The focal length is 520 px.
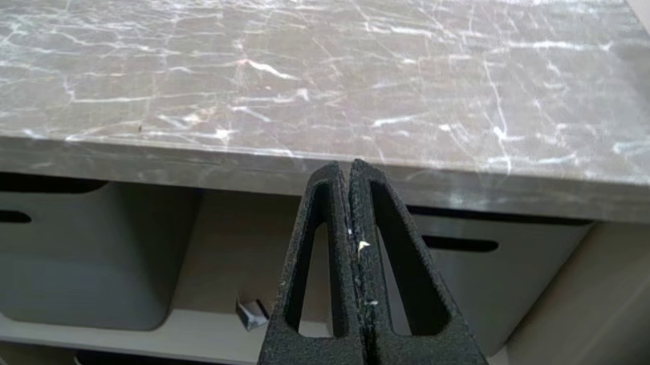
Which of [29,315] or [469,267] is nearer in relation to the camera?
[469,267]

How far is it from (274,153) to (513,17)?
27.3cm

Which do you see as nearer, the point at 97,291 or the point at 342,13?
the point at 342,13

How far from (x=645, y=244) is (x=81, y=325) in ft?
2.157

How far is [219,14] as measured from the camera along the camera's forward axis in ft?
1.504

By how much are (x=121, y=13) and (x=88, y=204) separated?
0.176 meters

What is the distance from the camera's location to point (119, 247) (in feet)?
1.778

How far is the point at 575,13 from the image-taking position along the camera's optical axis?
48.1 cm

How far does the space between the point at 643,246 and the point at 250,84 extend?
0.331 m

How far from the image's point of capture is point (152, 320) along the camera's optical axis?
67.6 cm

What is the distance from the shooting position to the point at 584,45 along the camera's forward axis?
0.443 metres

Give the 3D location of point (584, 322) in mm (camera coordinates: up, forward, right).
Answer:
(-134, 502, 246)

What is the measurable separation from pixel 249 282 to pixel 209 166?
0.444 m

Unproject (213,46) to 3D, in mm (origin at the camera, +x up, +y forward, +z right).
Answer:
(111, 422, -92)

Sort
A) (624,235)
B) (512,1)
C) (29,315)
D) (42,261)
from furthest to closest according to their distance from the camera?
(29,315), (42,261), (512,1), (624,235)

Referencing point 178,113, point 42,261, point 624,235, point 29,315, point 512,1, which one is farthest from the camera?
point 29,315

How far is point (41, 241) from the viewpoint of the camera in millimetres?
527

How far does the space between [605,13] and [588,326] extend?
0.948 ft

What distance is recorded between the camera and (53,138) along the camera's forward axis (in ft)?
1.108

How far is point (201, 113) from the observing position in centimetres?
36.0

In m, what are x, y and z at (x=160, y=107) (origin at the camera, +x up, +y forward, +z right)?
(0.052, 0.362, -0.117)

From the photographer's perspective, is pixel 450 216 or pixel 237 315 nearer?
pixel 450 216

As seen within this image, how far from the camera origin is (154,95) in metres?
0.373
